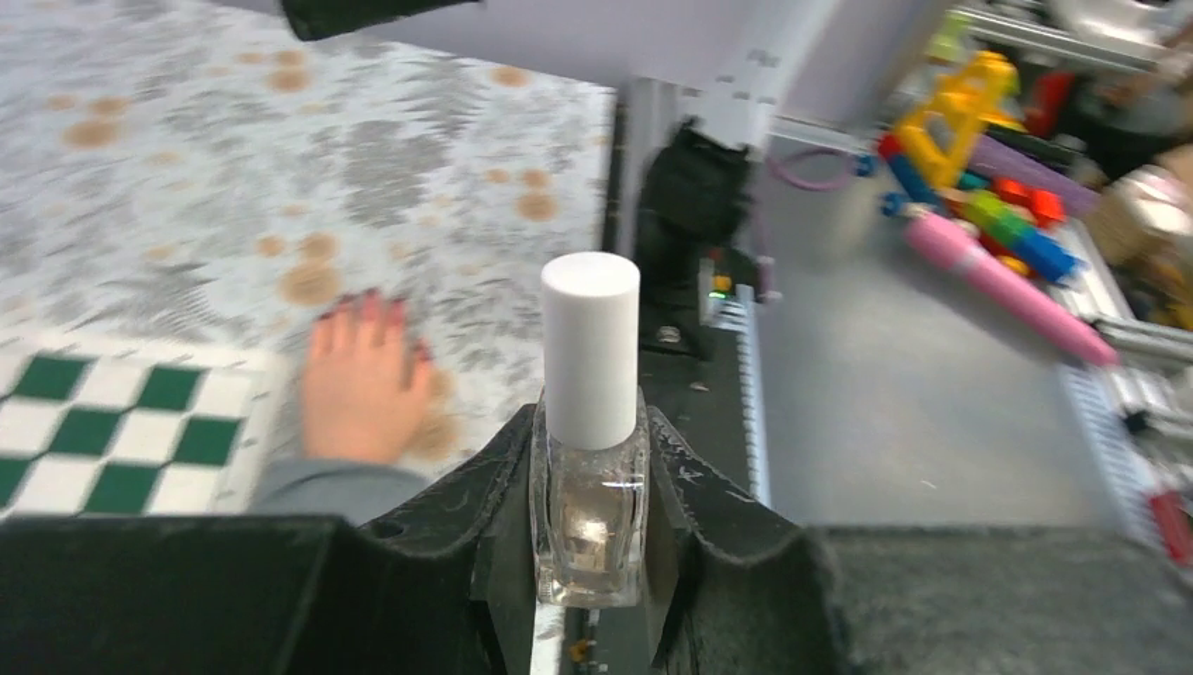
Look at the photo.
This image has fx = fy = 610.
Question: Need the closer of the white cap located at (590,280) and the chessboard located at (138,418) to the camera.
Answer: The white cap is in front.

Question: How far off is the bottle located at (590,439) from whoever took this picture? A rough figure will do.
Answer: Around 10 centimetres.

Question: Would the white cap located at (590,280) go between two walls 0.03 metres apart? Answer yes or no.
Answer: yes

